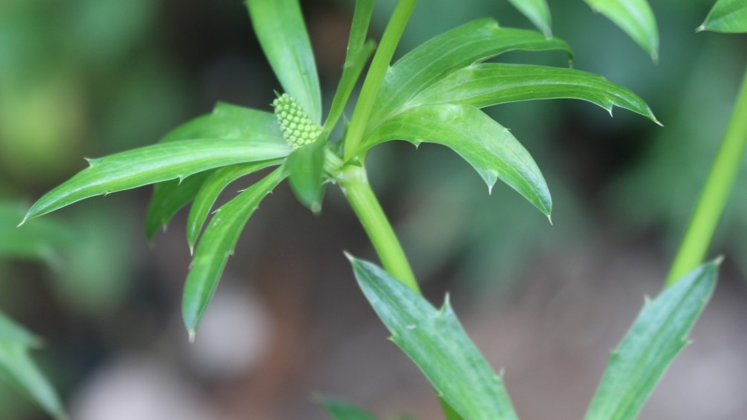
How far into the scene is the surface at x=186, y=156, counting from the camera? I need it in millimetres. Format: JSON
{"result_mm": 157}
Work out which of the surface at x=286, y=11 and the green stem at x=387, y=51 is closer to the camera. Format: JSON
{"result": "green stem at x=387, y=51"}
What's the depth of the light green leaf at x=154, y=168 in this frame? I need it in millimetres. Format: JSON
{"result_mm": 156}
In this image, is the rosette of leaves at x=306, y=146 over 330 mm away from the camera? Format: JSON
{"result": false}
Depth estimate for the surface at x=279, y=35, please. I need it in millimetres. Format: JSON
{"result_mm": 173}
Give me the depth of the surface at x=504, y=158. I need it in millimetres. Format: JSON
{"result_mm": 158}
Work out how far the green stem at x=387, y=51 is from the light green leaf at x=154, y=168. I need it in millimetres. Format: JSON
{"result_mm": 31}
